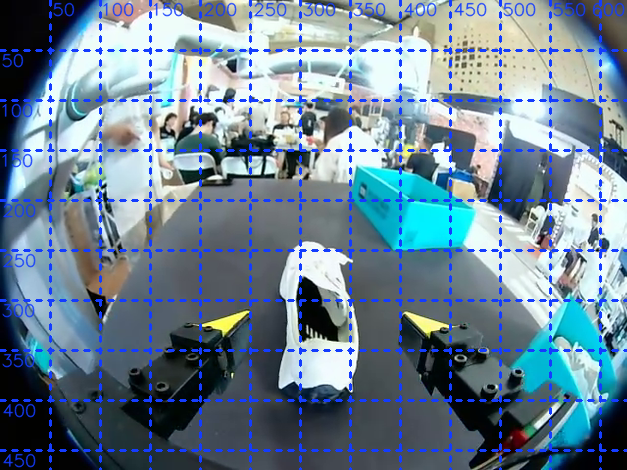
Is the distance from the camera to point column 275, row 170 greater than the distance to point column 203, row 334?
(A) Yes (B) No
A
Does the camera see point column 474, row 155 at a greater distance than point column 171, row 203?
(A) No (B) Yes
B
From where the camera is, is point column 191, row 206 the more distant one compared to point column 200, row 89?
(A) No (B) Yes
A
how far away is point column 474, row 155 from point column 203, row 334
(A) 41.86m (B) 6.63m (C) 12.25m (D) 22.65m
B
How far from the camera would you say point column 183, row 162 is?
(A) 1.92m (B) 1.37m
B
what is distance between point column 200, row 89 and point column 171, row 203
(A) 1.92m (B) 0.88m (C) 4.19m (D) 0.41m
C
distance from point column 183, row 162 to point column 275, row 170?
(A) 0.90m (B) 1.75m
A
